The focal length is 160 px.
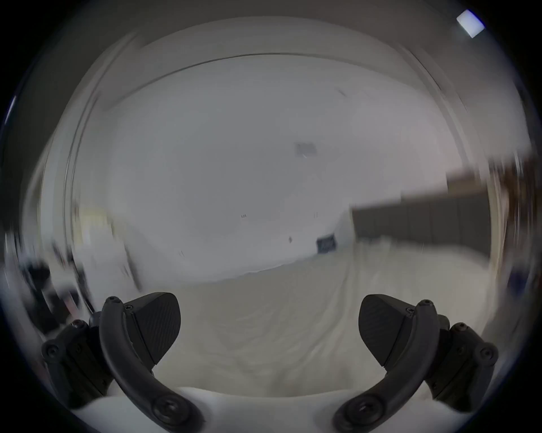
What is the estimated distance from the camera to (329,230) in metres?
1.37

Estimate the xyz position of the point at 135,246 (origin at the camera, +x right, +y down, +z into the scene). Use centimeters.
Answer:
(-135.5, 29.7, 120.6)

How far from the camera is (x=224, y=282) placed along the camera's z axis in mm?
1069

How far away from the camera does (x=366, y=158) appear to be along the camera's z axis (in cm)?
148.8

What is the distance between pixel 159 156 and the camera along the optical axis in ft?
4.22

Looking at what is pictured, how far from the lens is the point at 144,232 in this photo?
1229 mm

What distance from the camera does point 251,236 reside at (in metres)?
1.31

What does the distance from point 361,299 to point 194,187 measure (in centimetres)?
142.2

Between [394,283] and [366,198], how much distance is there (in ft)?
3.92

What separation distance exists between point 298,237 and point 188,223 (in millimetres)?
967

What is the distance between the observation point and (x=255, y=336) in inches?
16.66

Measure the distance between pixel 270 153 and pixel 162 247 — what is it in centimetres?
132.2

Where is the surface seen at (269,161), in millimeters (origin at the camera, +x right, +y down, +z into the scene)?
(-13, -496, 1380)

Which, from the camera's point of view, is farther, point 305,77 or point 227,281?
point 305,77

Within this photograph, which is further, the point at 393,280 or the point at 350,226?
the point at 350,226

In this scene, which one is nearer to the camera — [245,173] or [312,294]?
[312,294]

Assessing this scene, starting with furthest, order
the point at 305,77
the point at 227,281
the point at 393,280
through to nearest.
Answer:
the point at 305,77 → the point at 227,281 → the point at 393,280

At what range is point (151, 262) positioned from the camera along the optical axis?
1213 millimetres

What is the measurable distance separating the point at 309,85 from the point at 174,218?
6.975ft

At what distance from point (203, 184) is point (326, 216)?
1.13 m

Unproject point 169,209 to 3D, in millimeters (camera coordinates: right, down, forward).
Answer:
(-922, -63, 1268)

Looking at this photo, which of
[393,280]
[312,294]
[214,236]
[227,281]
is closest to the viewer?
[393,280]

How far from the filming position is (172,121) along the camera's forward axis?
131.5cm
